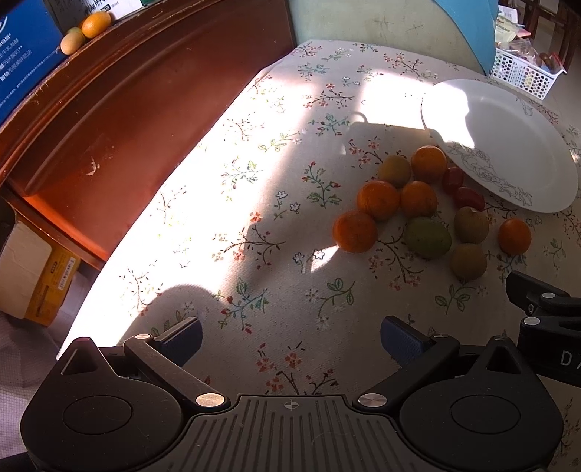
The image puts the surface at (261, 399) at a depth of 6 cm.
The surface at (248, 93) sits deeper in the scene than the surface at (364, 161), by 8 cm.
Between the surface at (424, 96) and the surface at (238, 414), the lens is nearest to the surface at (238, 414).
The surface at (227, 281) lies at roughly 21 cm from the camera.
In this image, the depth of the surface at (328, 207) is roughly 23 cm.
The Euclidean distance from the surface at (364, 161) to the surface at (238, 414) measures 23 cm.
